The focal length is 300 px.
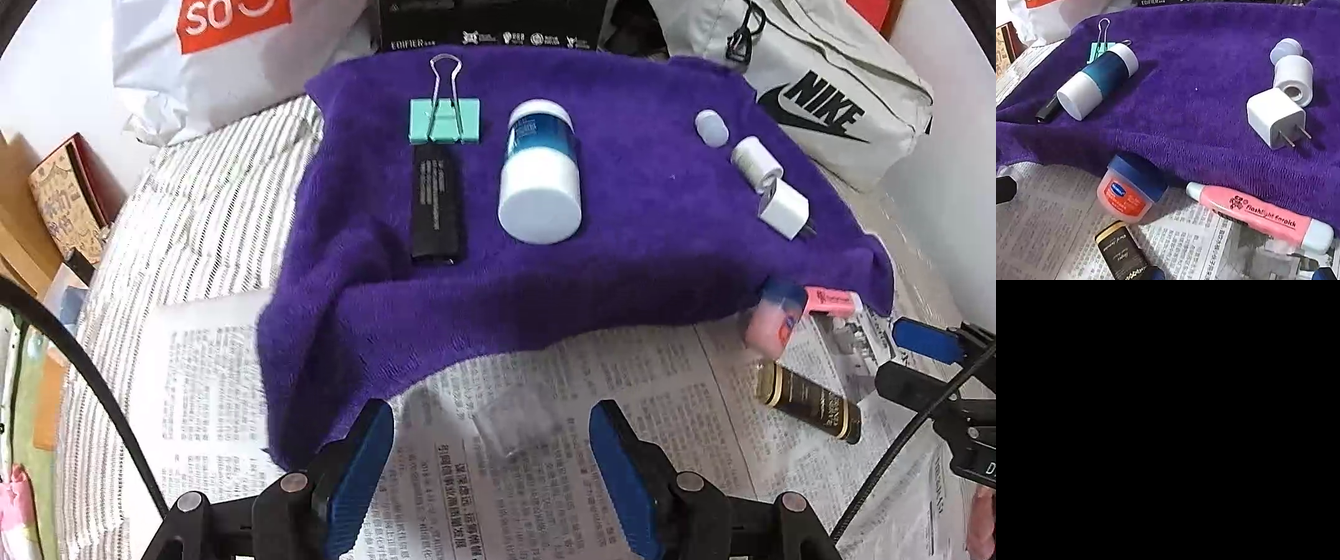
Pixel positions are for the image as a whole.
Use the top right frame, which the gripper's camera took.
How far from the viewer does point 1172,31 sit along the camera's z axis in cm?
33.6

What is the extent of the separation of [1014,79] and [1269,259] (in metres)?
0.45

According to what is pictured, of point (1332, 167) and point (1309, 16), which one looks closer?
point (1332, 167)

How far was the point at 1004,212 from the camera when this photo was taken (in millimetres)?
231

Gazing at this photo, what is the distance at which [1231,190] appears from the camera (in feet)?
0.54

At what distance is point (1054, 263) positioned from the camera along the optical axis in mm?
180

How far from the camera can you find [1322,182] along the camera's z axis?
127 millimetres

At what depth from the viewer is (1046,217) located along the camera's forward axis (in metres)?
0.21

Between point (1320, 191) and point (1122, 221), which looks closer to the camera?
point (1320, 191)

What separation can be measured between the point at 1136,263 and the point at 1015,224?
4.96 inches

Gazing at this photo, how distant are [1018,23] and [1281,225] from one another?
544mm

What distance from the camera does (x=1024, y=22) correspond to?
456 mm

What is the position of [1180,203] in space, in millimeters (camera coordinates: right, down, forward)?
(7, 39, 184)

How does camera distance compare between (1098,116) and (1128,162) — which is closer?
(1128,162)

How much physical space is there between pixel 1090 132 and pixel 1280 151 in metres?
0.12

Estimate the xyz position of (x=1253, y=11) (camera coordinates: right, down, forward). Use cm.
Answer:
(8.0, -13.7, 28.5)

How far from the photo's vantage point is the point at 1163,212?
0.601 feet

